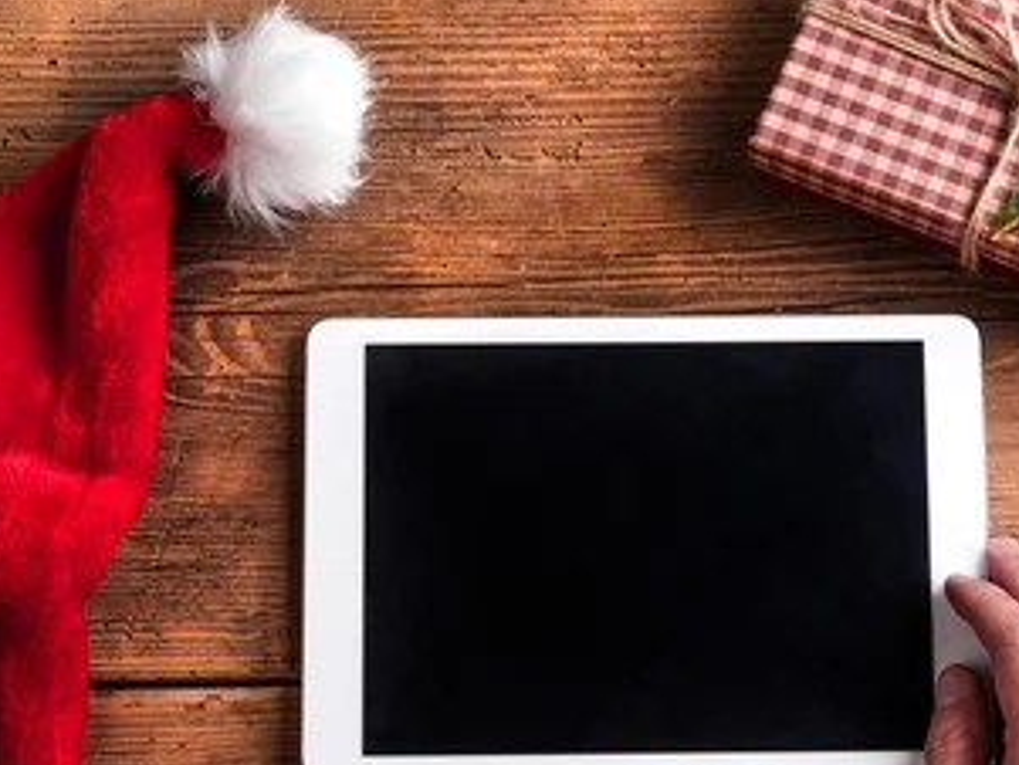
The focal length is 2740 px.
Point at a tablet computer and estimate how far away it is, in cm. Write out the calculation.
Pixel: (634, 543)
Edge pixels: (309, 577), (980, 516)
Size in the image = √((980 - 309)² + (577 - 516)²) = 674 px
Real size ≈ 20.5 cm
Distance from the camera = focal length × real size / size in the image = 2740 × 20.5 / 674 = 83.3 cm
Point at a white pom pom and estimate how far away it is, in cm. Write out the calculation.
Pixel: (282, 116)
Edge pixels: (262, 15), (302, 211)
Size in the image = √((302 - 262)² + (211 - 15)²) = 200 px
Real size ≈ 6.1 cm
Distance from the camera = focal length × real size / size in the image = 2740 × 6.1 / 200 = 83.6 cm
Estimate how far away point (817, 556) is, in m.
0.832
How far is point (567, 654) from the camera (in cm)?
82.9
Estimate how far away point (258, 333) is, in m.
0.851
